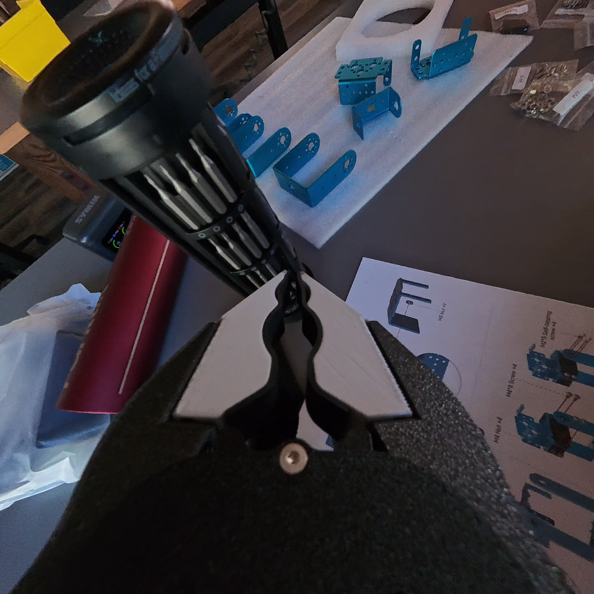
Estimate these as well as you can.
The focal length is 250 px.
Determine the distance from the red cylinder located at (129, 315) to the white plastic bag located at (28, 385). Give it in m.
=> 0.101 m
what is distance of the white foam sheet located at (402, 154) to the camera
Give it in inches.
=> 9.8 in
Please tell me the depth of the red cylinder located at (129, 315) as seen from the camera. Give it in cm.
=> 20.9 cm
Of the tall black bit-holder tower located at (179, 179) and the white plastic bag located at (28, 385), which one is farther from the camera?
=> the white plastic bag
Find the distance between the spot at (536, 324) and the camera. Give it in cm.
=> 16.5 cm
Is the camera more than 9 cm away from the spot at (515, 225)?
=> yes
